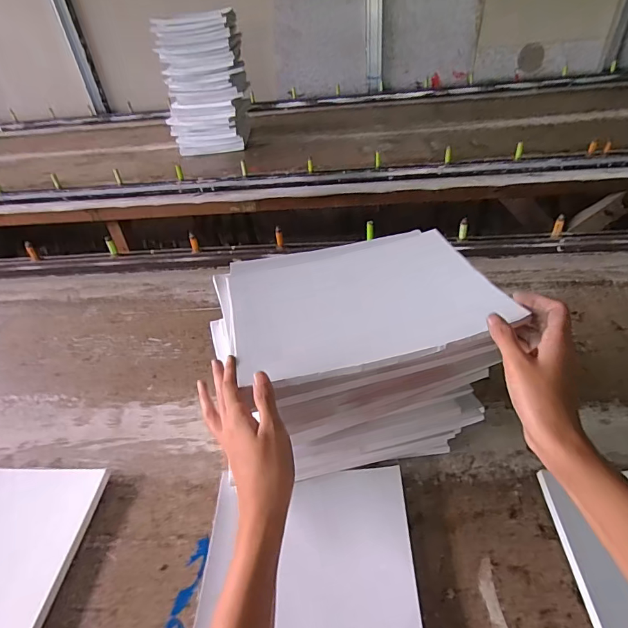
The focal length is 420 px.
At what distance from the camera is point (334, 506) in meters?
0.483

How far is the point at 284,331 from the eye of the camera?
17.28 inches

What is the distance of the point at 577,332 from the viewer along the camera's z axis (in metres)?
0.689

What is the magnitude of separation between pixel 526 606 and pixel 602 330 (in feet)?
1.495

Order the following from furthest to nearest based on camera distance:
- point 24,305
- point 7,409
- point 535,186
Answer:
point 535,186 → point 24,305 → point 7,409

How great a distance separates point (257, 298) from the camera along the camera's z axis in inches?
18.85

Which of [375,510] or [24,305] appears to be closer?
[375,510]

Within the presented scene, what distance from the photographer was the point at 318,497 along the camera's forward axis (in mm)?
491

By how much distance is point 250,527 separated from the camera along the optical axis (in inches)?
12.00

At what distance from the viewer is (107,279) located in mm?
927

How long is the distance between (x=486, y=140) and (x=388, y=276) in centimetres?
109.0

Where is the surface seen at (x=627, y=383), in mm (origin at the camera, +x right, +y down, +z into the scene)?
(447, 99, 604)

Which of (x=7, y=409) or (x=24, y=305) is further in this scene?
(x=24, y=305)

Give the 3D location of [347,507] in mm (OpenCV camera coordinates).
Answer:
(38, 220, 482)

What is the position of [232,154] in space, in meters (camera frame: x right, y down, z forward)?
(-0.281, -0.552, 1.460)

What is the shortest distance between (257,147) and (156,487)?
4.054ft

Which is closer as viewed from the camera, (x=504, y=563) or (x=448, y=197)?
(x=504, y=563)

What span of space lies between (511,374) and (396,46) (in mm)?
2104

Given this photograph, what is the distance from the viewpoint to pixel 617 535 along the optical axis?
0.921ft

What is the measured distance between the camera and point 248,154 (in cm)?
143.6

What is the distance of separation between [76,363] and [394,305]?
22.81 inches

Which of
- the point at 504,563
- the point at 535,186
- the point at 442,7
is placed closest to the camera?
the point at 504,563

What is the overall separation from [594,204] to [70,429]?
4.504 feet
